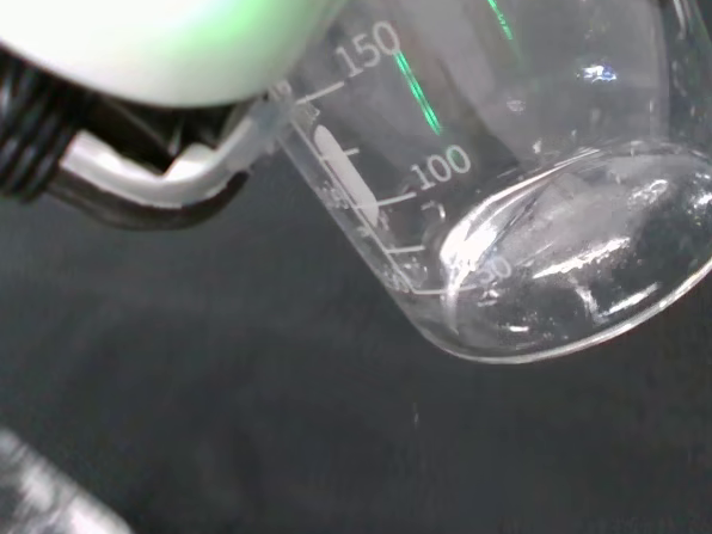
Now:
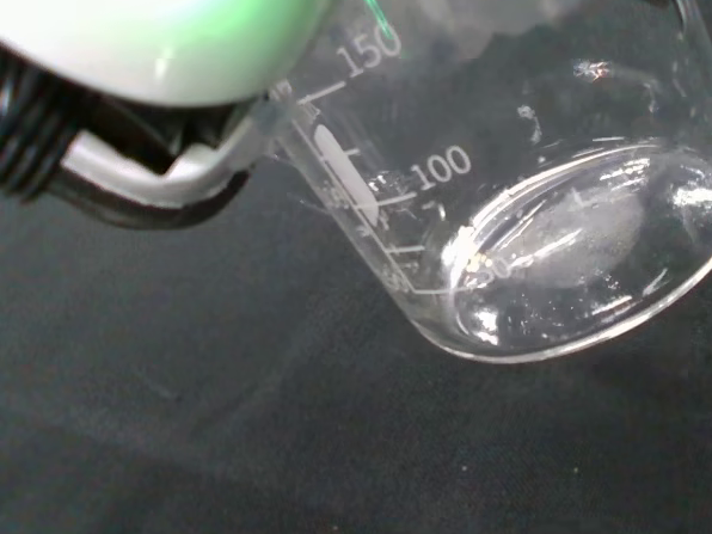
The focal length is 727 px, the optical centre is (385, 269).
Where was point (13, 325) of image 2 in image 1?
[74, 223]
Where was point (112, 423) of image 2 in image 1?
[201, 300]
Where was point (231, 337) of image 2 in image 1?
[292, 241]
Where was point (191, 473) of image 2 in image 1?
[281, 334]
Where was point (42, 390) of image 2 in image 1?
[123, 275]
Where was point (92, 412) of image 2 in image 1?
[179, 292]
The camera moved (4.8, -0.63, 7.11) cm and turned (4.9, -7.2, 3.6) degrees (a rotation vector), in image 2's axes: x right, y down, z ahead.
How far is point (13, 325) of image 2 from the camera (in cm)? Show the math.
Same point in image 1: (74, 223)
Lens distortion: small
Without the rotation = (74, 223) rotated by (-4.9, 7.2, -3.6) degrees = (177, 302)
Disparity in x = 177 - 13 = 164 px
Pixels from centre = 177 - 385 = -208 px
Depth = (focal length * move right - pixels from centre * move ahead) / disparity = (727 * 4.8 - (-208) * 7.11) / 164 = (3489.6 - (-1478.88)) / 164 = 4968.48 / 164 = 30.3 cm
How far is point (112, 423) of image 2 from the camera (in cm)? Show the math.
Same point in image 1: (201, 300)
Lens distortion: small
Without the rotation = (201, 300) rotated by (-4.9, 7.2, -3.6) degrees = (299, 370)
Disparity in x = 299 - 112 = 187 px
Pixels from centre = 299 - 385 = -86 px
Depth = (focal length * move right - pixels from centre * move ahead) / disparity = (727 * 4.8 - (-86) * 7.11) / 187 = (3489.6 - (-611.46)) / 187 = 4101.06 / 187 = 21.9 cm
